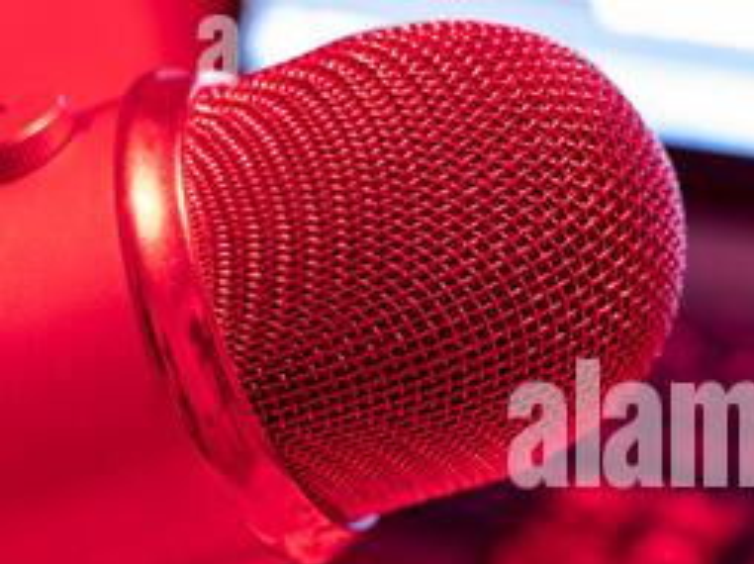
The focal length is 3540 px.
Is it more than 11 inches from the camera to the microphone head?

yep

What is the distance between the microphone head at pixel 425,247 and point 366,90, measured point to point? Report lengths in inches. Digits only.

1.1

depth from camera for point 366,90
Report lengths in inches. Digits only.

21.3

